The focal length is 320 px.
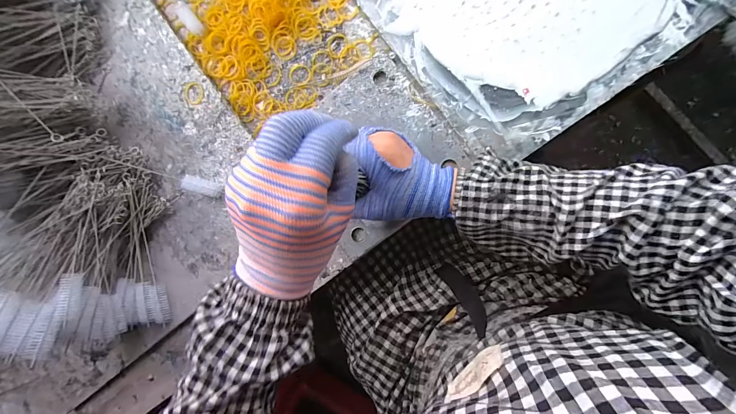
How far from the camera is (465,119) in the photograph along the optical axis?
387 millimetres

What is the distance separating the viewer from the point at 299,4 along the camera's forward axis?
0.41 m

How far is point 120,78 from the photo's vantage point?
44.6cm

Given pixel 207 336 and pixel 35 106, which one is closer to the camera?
pixel 207 336

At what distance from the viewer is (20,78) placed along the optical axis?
14.56 inches

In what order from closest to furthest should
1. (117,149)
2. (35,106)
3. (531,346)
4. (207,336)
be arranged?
1. (207,336)
2. (531,346)
3. (35,106)
4. (117,149)

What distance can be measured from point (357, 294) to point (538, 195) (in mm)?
291

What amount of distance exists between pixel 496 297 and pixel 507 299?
0.54 inches

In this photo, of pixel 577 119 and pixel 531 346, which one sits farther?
pixel 577 119

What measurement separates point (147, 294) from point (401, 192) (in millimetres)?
371

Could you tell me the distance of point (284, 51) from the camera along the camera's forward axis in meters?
0.42

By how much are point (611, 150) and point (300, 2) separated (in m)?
0.99

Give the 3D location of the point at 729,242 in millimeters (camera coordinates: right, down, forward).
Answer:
(241, 24, 215)

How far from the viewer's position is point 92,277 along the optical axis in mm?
379

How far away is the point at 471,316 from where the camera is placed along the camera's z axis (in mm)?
376

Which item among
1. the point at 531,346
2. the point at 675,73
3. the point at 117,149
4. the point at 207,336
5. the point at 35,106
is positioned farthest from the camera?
the point at 675,73

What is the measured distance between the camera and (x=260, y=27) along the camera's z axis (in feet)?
1.38

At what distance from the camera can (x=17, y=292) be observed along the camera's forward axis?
0.33 metres

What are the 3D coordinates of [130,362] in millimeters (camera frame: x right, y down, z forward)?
(-336, 220, 456)

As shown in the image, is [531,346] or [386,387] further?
[386,387]

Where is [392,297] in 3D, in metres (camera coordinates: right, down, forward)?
(0.035, 0.128, 0.460)

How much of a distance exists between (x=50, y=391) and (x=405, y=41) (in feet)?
2.30

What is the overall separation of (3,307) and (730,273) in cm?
61.8
